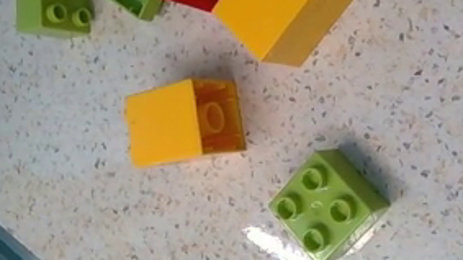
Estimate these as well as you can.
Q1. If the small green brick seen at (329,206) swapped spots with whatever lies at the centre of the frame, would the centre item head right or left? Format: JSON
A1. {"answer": "right"}

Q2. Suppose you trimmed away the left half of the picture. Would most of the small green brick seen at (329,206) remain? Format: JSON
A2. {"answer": "yes"}

